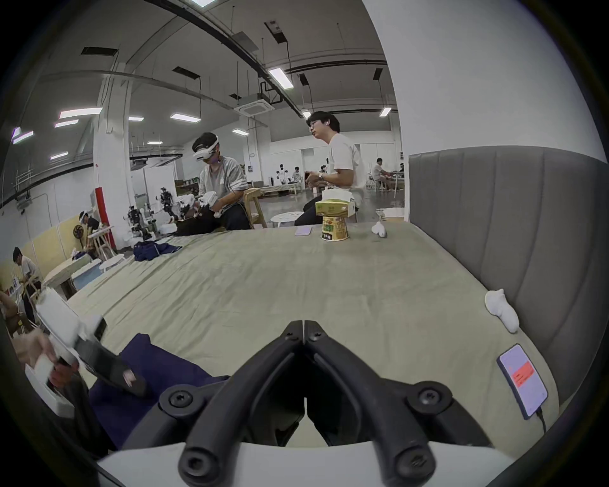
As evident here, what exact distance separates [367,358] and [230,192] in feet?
4.825

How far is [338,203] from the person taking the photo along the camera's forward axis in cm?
73.5

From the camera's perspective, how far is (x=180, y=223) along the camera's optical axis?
1.335 meters

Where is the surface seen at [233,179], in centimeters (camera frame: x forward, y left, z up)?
(137.6, 58.9, 53.8)

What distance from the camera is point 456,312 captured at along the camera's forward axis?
28.8 cm

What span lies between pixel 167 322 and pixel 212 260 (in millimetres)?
385

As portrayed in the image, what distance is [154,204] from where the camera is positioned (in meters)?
3.300

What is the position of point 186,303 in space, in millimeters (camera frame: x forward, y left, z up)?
(438, 346, -174)

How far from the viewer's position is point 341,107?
7108mm

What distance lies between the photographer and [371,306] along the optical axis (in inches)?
14.74

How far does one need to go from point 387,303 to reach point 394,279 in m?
0.106

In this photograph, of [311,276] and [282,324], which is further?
[311,276]

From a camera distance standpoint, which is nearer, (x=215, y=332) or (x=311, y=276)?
(x=215, y=332)

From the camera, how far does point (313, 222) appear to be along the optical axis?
1.186 m

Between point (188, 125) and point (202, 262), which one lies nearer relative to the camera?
point (202, 262)

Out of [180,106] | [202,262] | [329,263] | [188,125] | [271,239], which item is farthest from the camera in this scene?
[188,125]

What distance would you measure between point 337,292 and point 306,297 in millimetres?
78

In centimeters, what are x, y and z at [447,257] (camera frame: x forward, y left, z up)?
(50.5, -50.3, -4.8)

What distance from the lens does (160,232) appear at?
3358 millimetres

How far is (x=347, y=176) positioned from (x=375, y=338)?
1.067 meters

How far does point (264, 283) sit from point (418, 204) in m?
0.809

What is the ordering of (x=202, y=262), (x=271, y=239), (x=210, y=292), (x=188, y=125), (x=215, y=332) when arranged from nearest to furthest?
(x=215, y=332), (x=210, y=292), (x=202, y=262), (x=271, y=239), (x=188, y=125)

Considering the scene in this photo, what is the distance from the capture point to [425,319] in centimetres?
30.3
